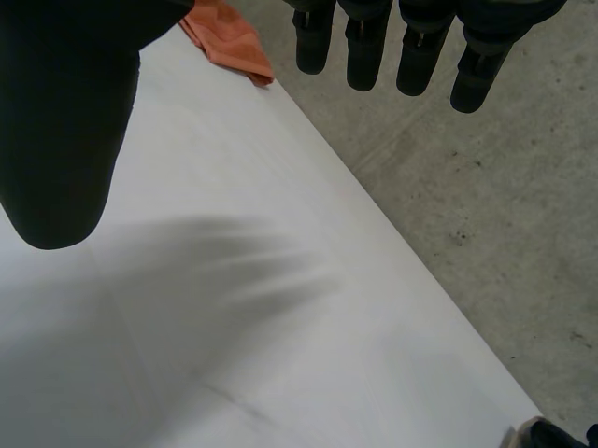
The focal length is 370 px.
* **the surface at (x=507, y=77) camera distance:** 56 centimeters
* **farther of the surface at (x=312, y=398) and the surface at (x=303, y=147):** the surface at (x=303, y=147)
* **foreground pick, the surface at (x=255, y=378) vs the surface at (x=327, y=95):** the surface at (x=255, y=378)
* **depth at the surface at (x=261, y=143):** 43 centimeters
